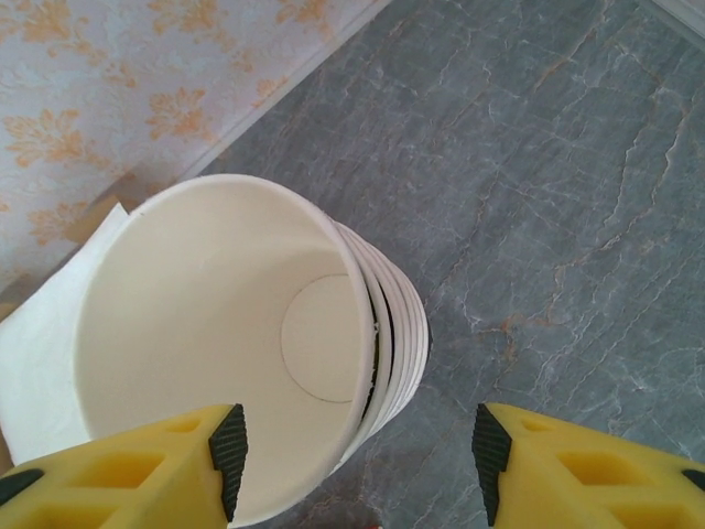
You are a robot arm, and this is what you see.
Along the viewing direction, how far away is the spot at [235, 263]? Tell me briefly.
The spot at [235, 263] lies at roughly 15.4 centimeters from the camera.
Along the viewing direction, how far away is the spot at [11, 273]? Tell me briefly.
The spot at [11, 273] lies at roughly 39.0 centimeters from the camera.
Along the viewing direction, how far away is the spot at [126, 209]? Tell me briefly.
The spot at [126, 209] lies at roughly 33.5 centimeters from the camera.
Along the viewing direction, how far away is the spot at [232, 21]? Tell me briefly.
The spot at [232, 21] lies at roughly 32.2 centimeters from the camera.
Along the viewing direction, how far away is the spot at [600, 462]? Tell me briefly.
The spot at [600, 462] lies at roughly 6.9 centimeters from the camera.
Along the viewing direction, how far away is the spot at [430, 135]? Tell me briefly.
The spot at [430, 135] lies at roughly 32.4 centimeters from the camera.
